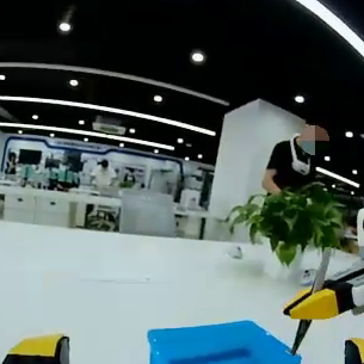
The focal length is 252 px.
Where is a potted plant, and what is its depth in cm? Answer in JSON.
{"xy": [298, 219], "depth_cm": 73.0}
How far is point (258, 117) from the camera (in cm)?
325.7
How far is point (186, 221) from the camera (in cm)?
426.0
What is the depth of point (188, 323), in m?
0.436
